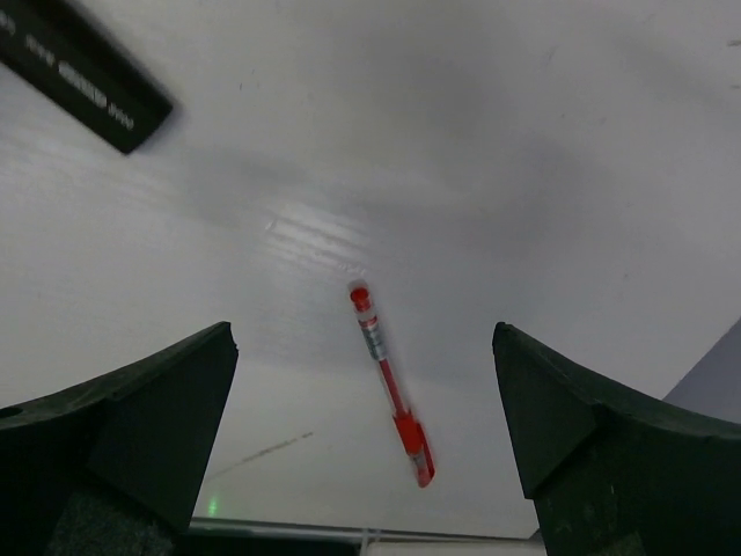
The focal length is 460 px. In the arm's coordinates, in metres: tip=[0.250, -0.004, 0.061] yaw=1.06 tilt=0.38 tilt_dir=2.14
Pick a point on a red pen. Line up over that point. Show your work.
Red pen: pixel (410, 429)
Spot straight below the gripper: (345, 257)
Error right in the image ≈ 0.031 m
Error up in the image ≈ -0.110 m
Image right, in the arm's axes = (cos(yaw), sin(yaw)) = (cos(1.06), sin(1.06)) = (0.489, 0.872)
Image up, in the arm's axes = (-sin(yaw), cos(yaw)) = (-0.872, 0.489)
Move = error right × image right + error up × image up = 0.031 × (0.489, 0.872) + (-0.110) × (-0.872, 0.489) = (0.111, -0.027) m
Target = tip + move = (0.250, -0.004) + (0.111, -0.027) = (0.361, -0.031) m
Distance to move = √(0.111² + (-0.027)²) = 0.114 m
Lined up before moving (within 0.02 m)? 0.114 ≥ 0.02, so no
